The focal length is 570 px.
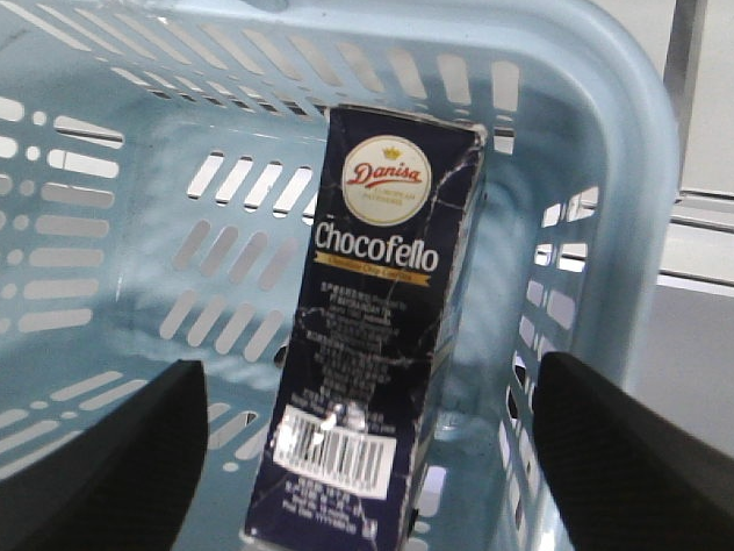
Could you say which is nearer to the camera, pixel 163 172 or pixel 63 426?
pixel 63 426

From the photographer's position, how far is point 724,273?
12.51 inches

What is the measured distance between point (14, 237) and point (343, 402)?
0.698ft

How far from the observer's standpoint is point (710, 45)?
12.64 inches

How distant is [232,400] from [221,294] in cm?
6.0

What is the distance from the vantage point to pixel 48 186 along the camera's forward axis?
0.941 feet

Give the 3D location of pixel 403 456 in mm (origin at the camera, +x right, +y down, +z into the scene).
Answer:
(9, 45, 146)

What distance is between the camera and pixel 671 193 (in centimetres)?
13.6

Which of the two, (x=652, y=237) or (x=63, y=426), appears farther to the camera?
(x=63, y=426)

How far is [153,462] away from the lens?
0.093 m

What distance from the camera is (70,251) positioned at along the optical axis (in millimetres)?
307

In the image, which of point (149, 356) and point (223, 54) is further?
point (149, 356)

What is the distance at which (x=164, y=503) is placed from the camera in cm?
9.8

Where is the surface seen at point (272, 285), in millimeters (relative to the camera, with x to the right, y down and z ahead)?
(-53, 6, 325)

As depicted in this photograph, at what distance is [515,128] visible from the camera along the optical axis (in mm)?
221

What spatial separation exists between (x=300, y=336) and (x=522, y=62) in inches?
3.82

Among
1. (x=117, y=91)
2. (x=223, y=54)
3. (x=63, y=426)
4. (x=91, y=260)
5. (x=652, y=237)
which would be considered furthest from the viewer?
(x=91, y=260)

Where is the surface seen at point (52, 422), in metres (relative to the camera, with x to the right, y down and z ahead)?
(-0.142, 0.067, 0.265)

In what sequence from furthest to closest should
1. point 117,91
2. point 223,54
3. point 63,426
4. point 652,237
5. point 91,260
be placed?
point 91,260 > point 117,91 > point 63,426 > point 223,54 > point 652,237

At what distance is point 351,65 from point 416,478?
0.435ft

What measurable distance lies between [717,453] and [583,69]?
0.100 metres

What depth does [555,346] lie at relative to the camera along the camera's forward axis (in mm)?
184

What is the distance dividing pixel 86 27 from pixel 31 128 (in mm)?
76
